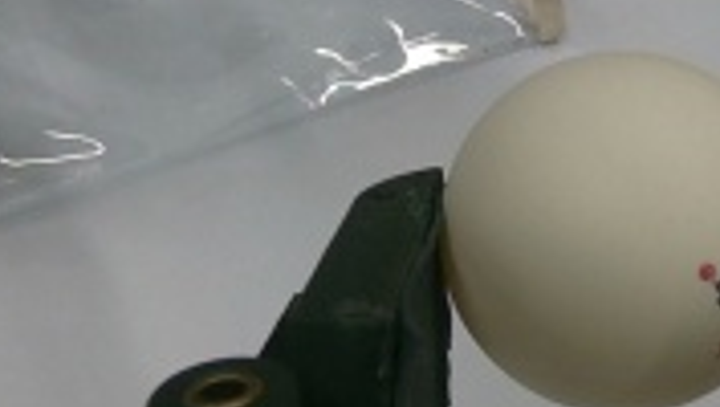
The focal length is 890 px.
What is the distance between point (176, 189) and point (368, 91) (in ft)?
0.231

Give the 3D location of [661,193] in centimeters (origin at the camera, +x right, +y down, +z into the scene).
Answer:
(2.6, -0.1, 7.3)

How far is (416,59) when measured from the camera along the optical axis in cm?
31.6

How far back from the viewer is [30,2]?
319 mm

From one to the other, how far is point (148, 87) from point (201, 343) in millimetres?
91

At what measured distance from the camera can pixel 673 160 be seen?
2.93 inches

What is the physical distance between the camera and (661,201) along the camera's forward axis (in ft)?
0.239

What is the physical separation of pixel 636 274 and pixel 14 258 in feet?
0.765

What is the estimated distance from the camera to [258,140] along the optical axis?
296 mm

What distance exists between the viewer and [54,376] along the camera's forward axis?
0.257m

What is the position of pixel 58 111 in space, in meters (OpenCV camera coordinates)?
(-0.091, -0.029, 0.298)

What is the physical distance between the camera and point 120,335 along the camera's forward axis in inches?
10.34

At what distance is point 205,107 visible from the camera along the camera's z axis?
302 millimetres

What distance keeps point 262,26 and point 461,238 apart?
246mm

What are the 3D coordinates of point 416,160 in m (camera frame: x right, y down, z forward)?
(0.020, -0.014, 0.295)

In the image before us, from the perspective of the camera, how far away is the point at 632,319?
0.239 feet

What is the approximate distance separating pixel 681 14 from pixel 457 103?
0.344 ft
